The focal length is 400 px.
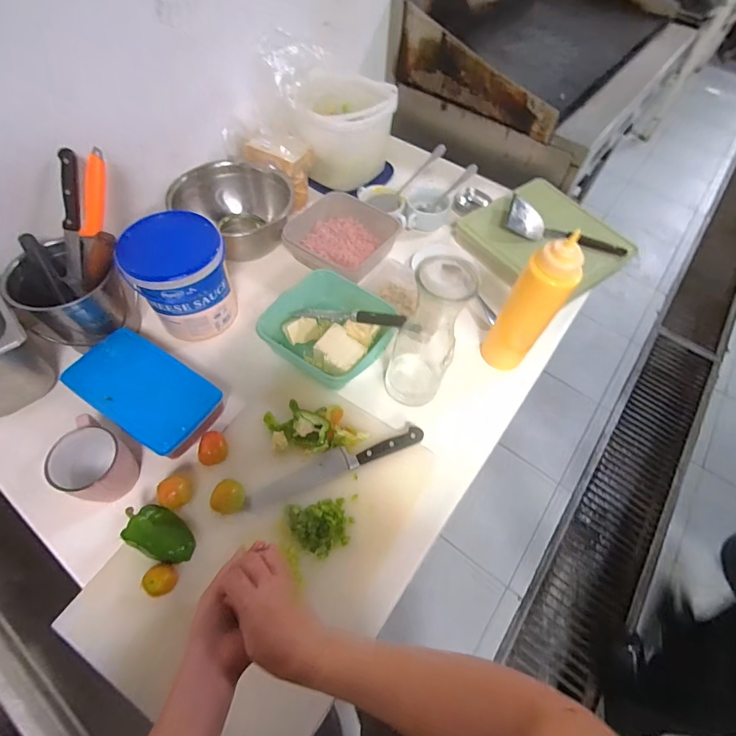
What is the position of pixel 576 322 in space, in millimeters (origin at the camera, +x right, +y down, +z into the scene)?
(940, -205, 1824)

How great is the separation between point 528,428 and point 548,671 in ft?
2.591

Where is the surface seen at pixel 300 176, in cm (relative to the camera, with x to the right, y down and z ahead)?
(-15.6, -44.2, 93.3)

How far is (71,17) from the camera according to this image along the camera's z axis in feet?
2.167

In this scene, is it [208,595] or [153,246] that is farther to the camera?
[153,246]

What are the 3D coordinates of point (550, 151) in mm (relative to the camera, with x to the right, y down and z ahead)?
(485, -573, 1070)

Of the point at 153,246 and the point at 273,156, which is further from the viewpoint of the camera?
the point at 273,156

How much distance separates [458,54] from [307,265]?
734 millimetres

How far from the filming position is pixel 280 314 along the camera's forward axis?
2.440ft

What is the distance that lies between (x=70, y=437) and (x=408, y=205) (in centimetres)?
80.1

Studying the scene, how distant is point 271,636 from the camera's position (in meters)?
0.387

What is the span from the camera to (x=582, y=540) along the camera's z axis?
1556 mm

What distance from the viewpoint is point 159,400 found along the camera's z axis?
0.621 metres

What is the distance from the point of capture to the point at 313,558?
1.822ft

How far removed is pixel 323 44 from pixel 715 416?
199.7 cm

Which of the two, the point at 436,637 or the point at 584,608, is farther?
the point at 584,608

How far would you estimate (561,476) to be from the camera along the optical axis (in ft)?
4.914

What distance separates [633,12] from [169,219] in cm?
228.8

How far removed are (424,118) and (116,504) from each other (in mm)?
1282

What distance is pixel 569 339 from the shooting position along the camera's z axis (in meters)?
1.819

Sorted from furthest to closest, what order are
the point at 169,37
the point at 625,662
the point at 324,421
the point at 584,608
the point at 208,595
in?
1. the point at 584,608
2. the point at 625,662
3. the point at 169,37
4. the point at 324,421
5. the point at 208,595

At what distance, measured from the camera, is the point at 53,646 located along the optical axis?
0.510 meters

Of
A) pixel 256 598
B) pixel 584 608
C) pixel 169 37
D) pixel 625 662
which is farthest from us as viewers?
pixel 584 608
